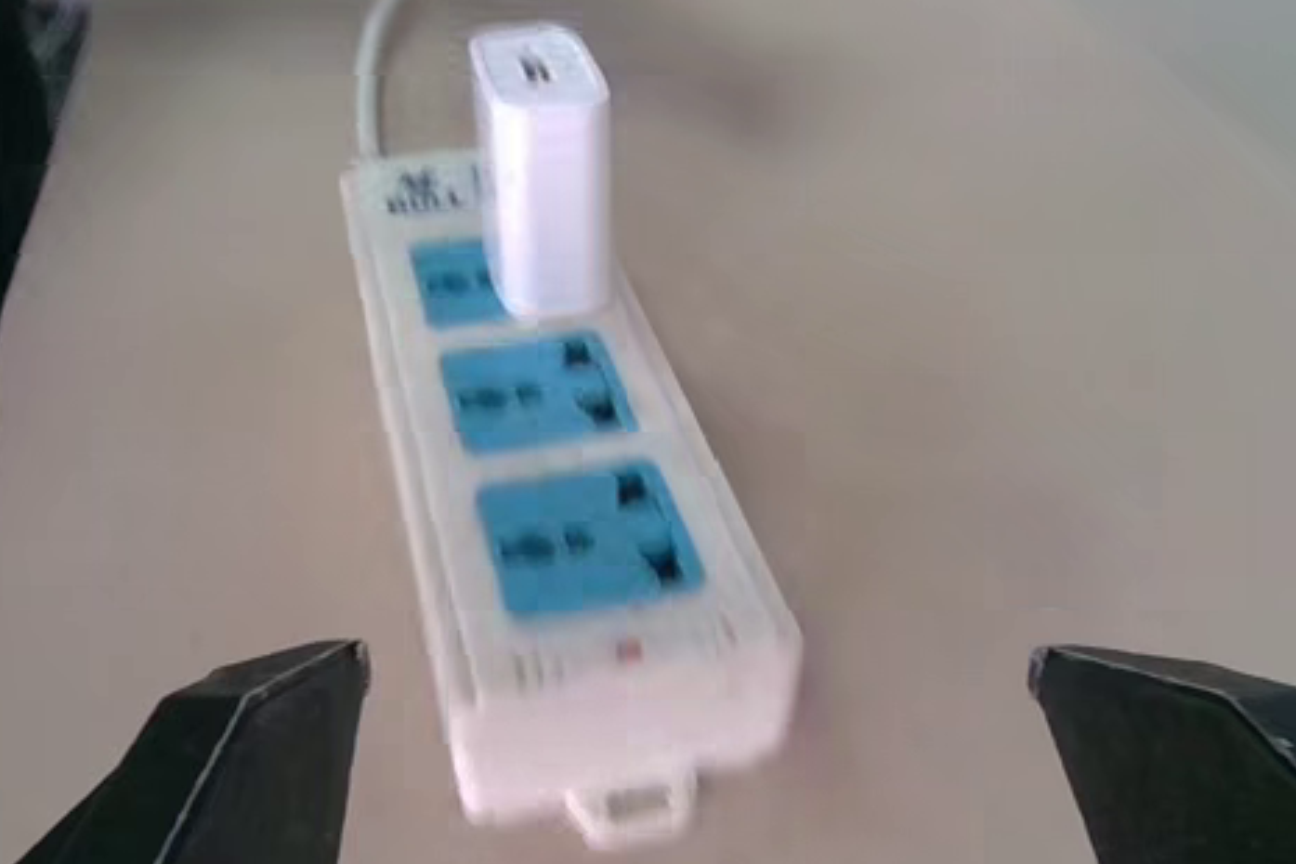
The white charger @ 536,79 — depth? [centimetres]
Around 20.0 cm.
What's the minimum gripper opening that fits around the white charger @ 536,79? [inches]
0.9 in
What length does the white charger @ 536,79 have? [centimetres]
About 5.5 cm, I think.
